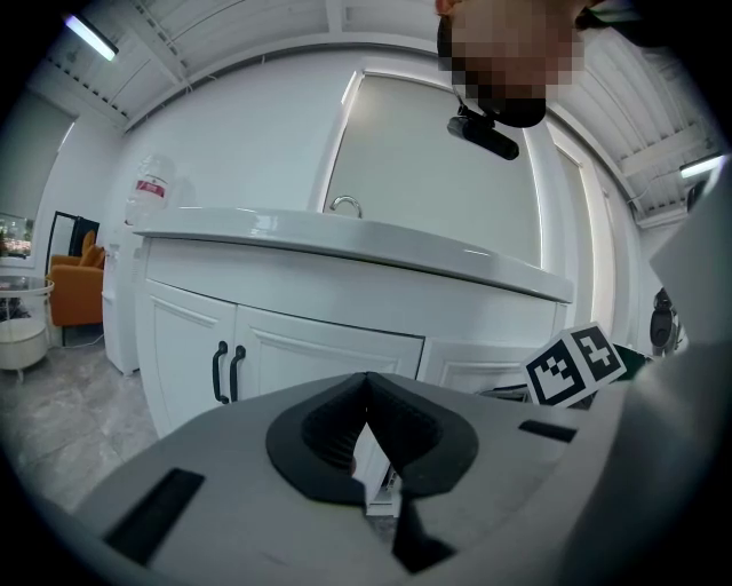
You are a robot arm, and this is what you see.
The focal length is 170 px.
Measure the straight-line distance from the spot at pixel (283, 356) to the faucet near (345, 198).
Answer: Best guess: 560 mm.
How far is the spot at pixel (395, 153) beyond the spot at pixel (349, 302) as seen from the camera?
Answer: It's 644 mm farther away.
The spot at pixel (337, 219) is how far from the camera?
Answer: Around 208 mm.
